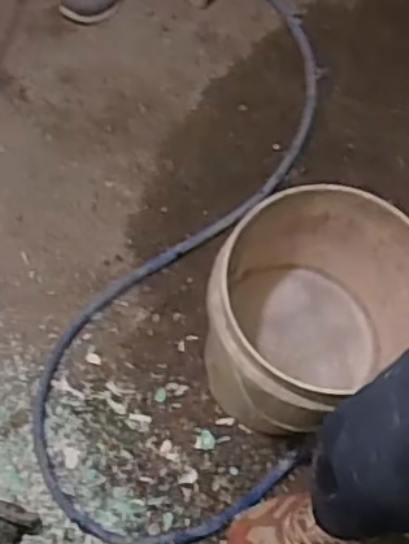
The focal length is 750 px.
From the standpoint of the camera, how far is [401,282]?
3.738 ft

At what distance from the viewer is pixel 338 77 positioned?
1.561 m

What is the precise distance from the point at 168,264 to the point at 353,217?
15.40 inches

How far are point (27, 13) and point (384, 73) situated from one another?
2.389ft

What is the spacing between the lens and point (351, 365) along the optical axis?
1.215 meters

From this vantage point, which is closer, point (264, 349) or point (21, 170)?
point (264, 349)

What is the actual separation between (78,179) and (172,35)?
14.47 inches

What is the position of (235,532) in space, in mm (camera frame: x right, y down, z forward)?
(50, 421, 1195)

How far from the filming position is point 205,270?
1396mm

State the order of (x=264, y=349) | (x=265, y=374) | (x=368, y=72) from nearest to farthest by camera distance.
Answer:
(x=265, y=374), (x=264, y=349), (x=368, y=72)

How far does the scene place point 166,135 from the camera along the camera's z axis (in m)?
1.504

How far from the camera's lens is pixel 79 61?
153.7cm

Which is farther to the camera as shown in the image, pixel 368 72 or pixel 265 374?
pixel 368 72

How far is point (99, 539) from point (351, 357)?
50.2 centimetres

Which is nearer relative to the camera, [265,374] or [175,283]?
[265,374]

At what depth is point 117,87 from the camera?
1529 millimetres

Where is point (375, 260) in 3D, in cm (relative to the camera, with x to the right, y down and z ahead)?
(26.0, -1.6, 117.7)

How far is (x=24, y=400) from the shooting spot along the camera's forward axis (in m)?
1.264

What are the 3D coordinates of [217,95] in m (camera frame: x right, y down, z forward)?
(0.024, -0.352, 1.550)

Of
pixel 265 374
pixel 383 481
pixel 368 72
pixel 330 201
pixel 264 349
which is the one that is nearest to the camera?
pixel 383 481

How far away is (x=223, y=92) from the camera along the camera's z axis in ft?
5.070

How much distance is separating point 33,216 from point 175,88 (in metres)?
0.391

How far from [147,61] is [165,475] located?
32.18 inches
